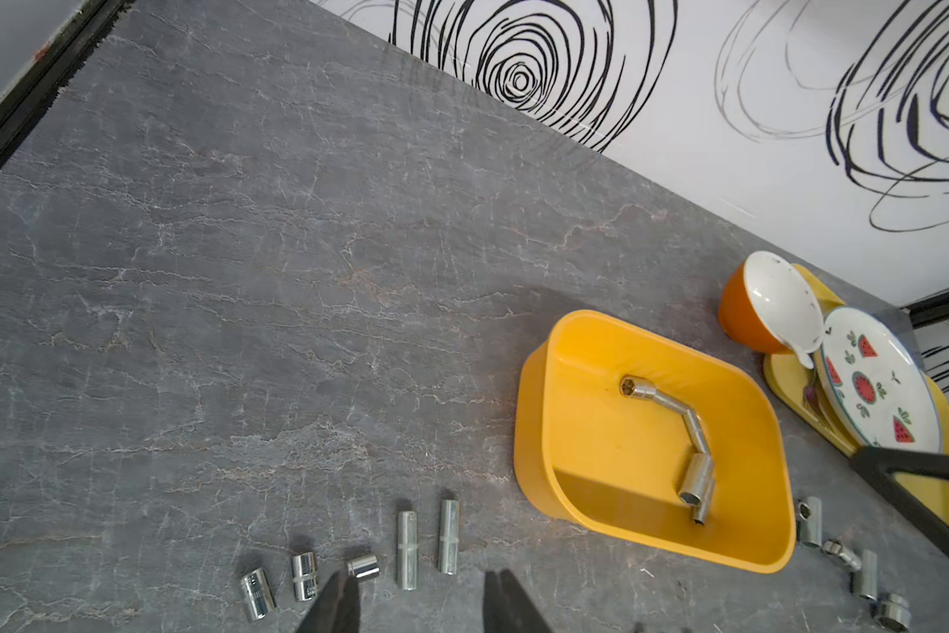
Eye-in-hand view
how far r the fingers from the thick socket located at (254, 586)
Use mm. Leave out the unit.
198
how far ahead of the gripper tips is the long silver socket located at (409, 526) along its axis
Use mm. Leave out the unit.
144
From the jaws, how far left or right is the long silver socket located at (409, 526), in mm? Leave out the unit. Count right as positive.
-7
